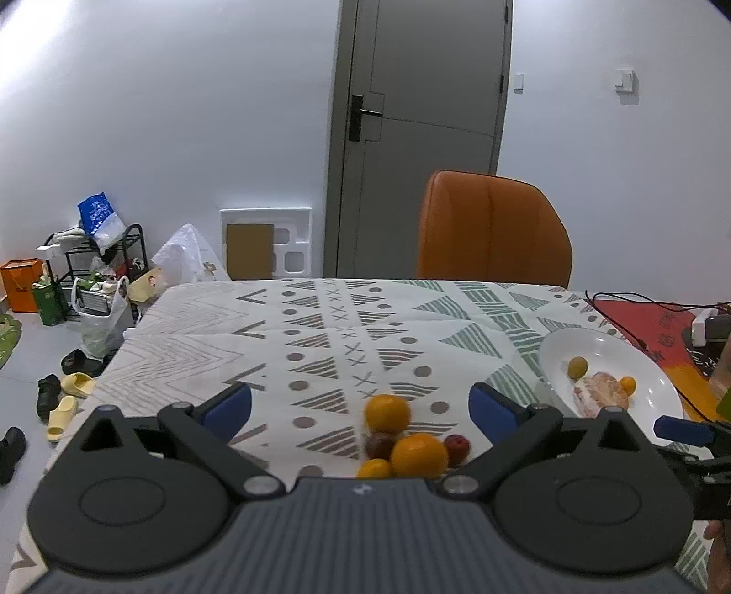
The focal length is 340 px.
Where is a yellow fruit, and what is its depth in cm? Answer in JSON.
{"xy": [387, 413], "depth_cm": 25.6}
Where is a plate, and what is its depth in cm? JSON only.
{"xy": [605, 351], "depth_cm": 35.5}
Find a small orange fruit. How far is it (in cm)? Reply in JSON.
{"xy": [628, 382], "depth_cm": 30.3}
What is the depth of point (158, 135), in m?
1.304
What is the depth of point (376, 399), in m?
0.268
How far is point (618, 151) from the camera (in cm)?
81.9
